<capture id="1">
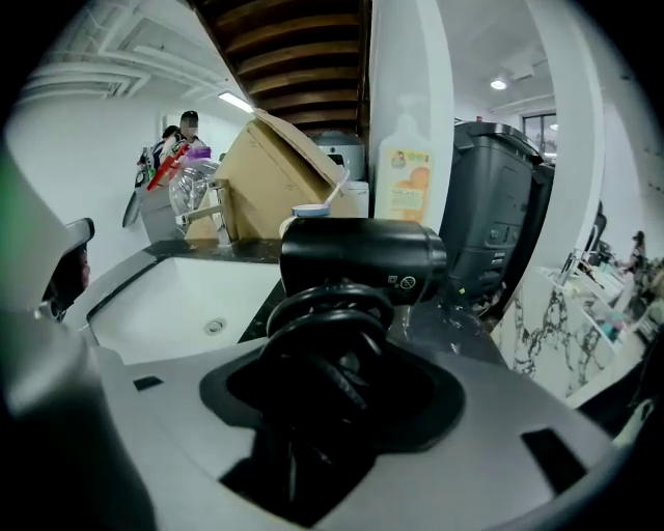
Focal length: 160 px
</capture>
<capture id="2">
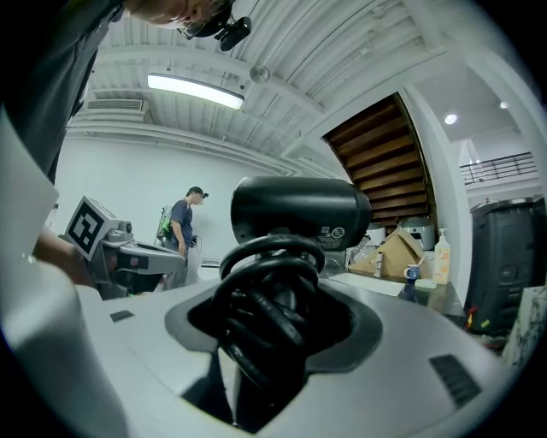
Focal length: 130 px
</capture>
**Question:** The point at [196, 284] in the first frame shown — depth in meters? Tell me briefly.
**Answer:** 0.238 m, roughly.

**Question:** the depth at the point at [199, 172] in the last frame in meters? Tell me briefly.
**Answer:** About 2.318 m.

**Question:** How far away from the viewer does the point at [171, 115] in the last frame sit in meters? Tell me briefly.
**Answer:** Roughly 1.537 m.

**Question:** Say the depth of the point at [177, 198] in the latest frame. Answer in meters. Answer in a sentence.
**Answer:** I'd estimate 2.055 m.

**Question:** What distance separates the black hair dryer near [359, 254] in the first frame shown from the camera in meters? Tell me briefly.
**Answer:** Looks like 0.115 m.

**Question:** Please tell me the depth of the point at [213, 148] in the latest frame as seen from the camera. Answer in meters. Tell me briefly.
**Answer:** Somewhere near 2.205 m.

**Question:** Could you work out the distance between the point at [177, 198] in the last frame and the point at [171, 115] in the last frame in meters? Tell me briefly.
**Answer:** About 1.503 m, straight-line.

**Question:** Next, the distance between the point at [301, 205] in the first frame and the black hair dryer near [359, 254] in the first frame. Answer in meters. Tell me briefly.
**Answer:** About 0.249 m, straight-line.

